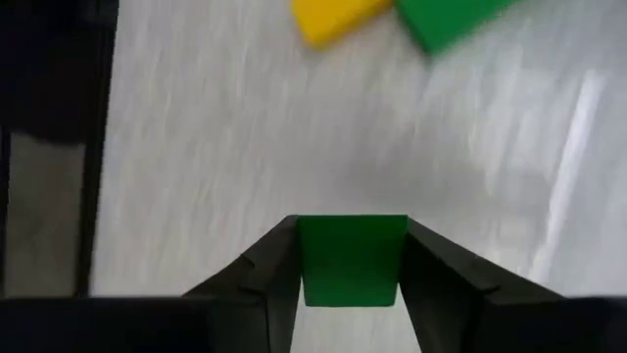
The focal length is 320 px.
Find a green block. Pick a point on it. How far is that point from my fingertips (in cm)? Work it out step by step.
Where the fingertips would meet: pixel (343, 231), depth ~ 10.9 cm
Green block: pixel (351, 244), depth ~ 9.2 cm
Ahead = object depth - fingertip depth = 9.2 - 10.9 = -1.7 cm
Right of the fingertips ~ 0.1 cm
Down from the fingertips ~ 0.1 cm
Straight-line distance = sqrt(ahead**2 + right**2 + down**2) = sqrt((-1.7)**2 + 0.1**2 + 0.1**2) = 1.7 cm
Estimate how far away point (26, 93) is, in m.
0.24
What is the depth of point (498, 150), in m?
0.14
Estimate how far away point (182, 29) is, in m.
0.19
